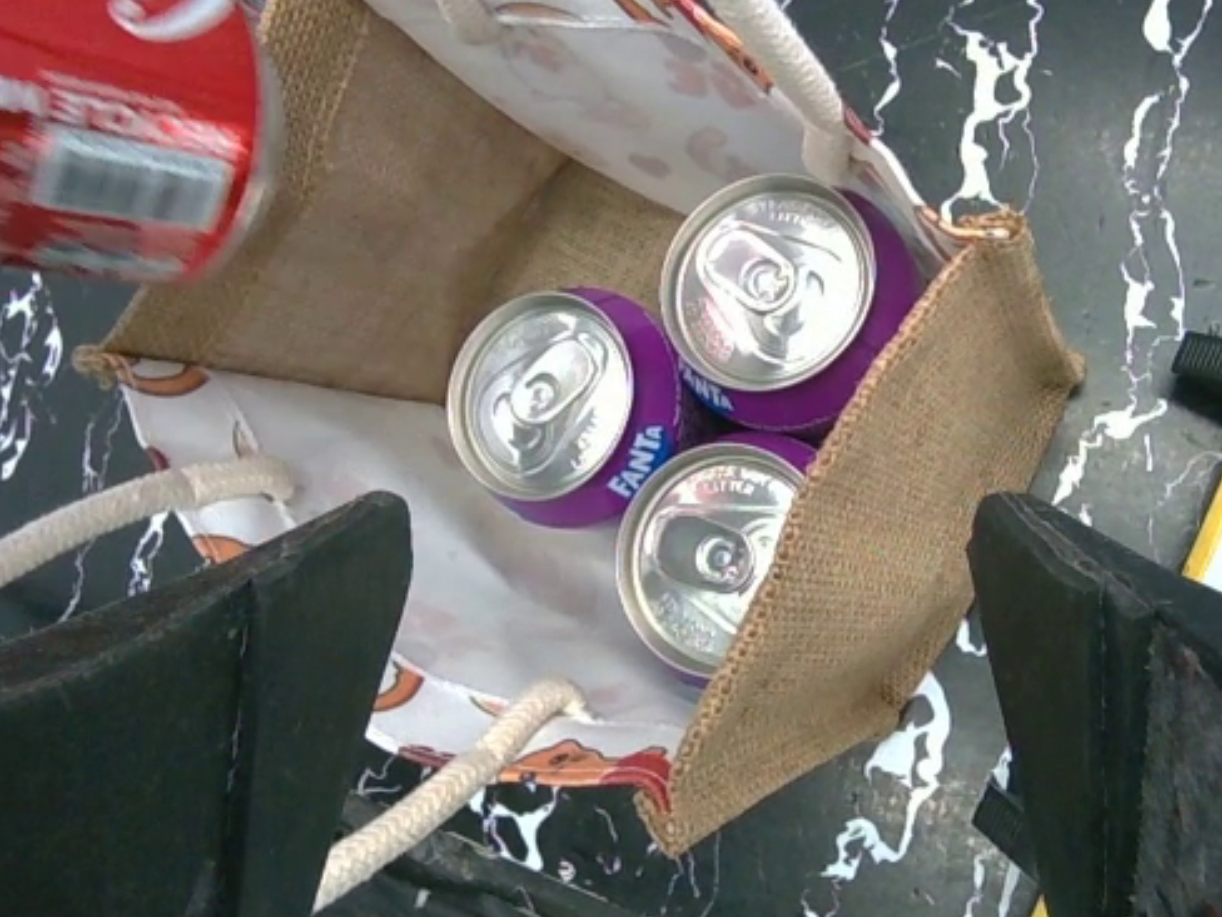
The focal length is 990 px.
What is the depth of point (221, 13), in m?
0.20
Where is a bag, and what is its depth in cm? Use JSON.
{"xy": [512, 108], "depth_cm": 31.2}
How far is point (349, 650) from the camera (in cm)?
12.4
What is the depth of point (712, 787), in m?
0.20
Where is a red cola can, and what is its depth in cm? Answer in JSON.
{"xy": [111, 101], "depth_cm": 17.6}
